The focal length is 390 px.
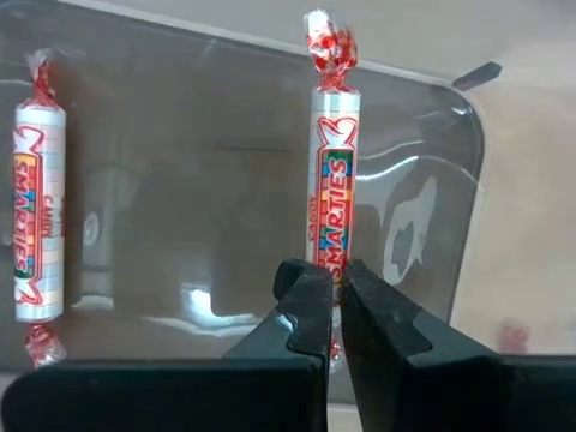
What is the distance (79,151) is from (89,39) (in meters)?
0.04

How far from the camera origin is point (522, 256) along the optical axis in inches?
5.74

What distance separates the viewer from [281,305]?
7.7 centimetres

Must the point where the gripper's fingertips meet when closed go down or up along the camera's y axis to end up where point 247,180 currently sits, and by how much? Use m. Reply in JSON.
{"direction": "up", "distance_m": 0.030}

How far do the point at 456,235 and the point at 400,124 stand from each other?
0.05 meters

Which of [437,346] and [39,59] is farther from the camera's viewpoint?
[39,59]

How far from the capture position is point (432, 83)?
0.13m

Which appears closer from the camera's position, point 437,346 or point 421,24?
point 437,346

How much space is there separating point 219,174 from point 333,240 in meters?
0.05

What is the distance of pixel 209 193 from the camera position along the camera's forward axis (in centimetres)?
13.2

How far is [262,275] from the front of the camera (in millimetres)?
137

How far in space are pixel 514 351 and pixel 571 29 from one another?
124 millimetres

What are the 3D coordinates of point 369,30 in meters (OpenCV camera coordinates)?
(0.027, -0.062, 0.130)

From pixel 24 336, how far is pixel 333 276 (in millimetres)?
108

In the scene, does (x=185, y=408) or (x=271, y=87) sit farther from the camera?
(x=271, y=87)

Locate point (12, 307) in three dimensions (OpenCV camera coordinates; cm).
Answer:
(-9.0, 3.0, 13.1)

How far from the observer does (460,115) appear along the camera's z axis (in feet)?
0.45

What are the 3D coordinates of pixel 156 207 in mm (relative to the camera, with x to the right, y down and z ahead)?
(-43, -3, 130)

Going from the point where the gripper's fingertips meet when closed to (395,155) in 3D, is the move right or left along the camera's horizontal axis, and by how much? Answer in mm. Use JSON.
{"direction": "right", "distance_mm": 22}

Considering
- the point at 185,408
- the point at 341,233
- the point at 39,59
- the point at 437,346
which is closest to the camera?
the point at 185,408

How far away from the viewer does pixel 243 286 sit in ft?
0.45

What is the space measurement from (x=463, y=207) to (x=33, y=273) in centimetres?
14.2

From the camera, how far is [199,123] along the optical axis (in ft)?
0.42

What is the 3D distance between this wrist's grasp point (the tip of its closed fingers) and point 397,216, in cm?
4.3

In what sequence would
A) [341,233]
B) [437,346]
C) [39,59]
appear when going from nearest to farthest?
[437,346]
[341,233]
[39,59]

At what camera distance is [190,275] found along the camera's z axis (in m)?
0.13

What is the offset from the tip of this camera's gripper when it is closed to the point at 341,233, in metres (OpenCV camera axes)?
(-0.002, -0.013, -0.010)
